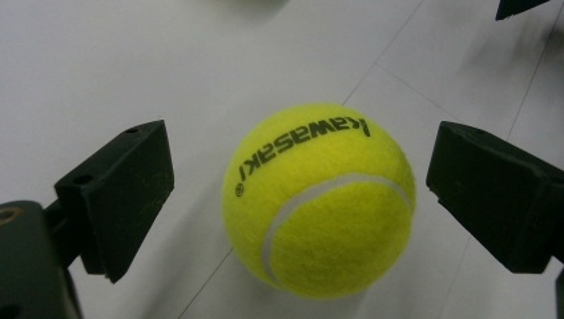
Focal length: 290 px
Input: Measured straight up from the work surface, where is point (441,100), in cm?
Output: roughly 0.0 cm
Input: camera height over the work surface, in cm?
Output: roughly 13.1 cm
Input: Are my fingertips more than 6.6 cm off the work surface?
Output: no
